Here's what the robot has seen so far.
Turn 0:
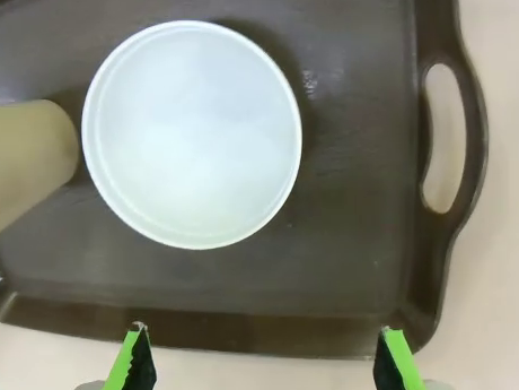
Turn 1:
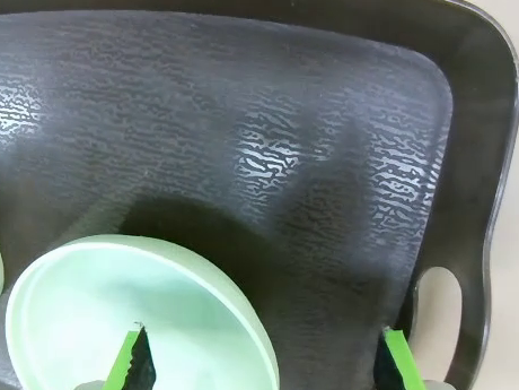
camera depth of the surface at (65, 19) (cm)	16.5
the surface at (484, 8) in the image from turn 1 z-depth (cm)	14.4
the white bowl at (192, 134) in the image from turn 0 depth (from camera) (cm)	24.3
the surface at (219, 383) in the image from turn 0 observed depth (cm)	32.8
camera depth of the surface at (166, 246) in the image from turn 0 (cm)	28.4
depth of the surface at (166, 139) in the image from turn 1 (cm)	17.1
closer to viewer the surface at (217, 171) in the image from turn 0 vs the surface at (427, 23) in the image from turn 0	surface at (427, 23) in the image from turn 0
